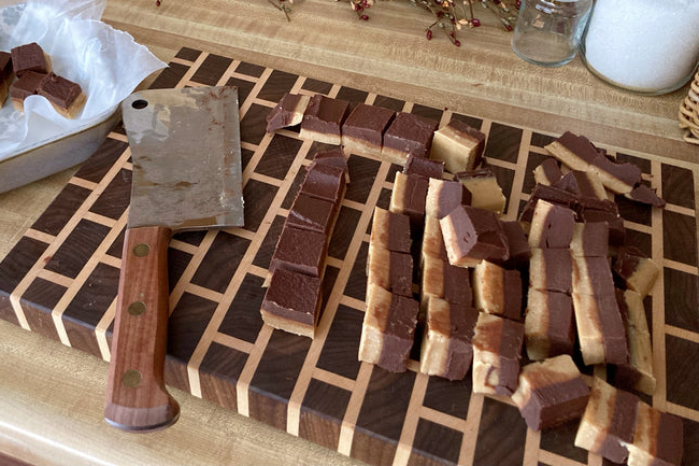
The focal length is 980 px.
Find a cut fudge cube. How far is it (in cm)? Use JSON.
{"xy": [551, 393], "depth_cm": 54.5}
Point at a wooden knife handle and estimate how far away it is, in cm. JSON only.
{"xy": [141, 336], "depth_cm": 58.1}
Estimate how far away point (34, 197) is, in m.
0.716
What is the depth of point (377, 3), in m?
0.885
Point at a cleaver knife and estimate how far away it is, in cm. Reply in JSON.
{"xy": [159, 210], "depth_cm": 66.3}
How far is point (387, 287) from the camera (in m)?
0.596
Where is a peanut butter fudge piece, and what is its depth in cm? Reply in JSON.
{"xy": [387, 329], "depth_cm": 57.1}
